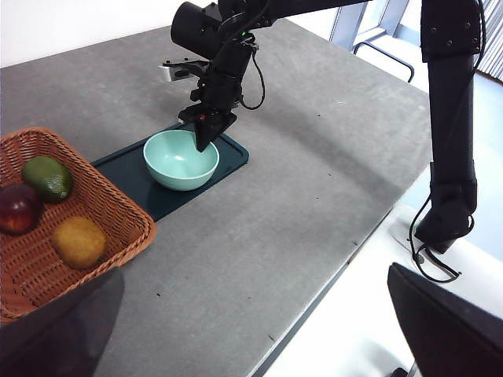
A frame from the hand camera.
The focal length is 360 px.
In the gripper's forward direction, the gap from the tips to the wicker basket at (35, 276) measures 11 inches.
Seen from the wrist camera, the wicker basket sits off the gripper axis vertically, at 8 inches down.
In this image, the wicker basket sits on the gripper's left.
